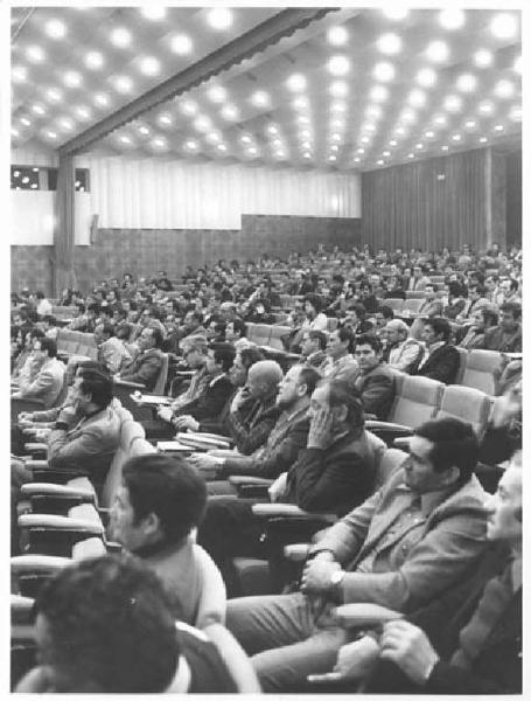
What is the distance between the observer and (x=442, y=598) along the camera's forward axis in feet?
8.30

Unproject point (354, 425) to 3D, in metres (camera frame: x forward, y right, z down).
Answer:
(3.57, 0.34, 0.29)

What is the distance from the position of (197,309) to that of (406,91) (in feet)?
16.0

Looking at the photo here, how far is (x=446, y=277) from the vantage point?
54.7ft

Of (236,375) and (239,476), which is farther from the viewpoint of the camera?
(236,375)

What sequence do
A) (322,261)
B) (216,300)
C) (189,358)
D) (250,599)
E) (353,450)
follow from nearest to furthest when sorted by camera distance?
(250,599) < (353,450) < (189,358) < (216,300) < (322,261)

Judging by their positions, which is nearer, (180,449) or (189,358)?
(180,449)

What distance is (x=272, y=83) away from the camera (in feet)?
45.2

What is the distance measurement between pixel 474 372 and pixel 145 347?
318 centimetres

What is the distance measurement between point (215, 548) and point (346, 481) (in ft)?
2.31

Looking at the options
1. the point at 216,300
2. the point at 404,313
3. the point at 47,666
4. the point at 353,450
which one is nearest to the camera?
the point at 47,666

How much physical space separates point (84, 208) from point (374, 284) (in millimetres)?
9476

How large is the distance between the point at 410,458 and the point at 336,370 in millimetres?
3373

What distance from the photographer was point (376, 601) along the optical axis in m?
2.74

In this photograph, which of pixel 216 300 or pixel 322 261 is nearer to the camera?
pixel 216 300

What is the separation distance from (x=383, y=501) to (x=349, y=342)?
13.9 feet

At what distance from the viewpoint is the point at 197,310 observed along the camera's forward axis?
12508 millimetres

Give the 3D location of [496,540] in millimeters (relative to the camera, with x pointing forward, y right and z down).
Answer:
(2459, 604, 496)

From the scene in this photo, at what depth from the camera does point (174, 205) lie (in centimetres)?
2431

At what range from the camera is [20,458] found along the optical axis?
5.04 metres

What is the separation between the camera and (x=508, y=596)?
236cm

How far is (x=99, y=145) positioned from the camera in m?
20.9

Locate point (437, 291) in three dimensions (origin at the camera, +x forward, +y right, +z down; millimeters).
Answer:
(14539, 2652, -911)
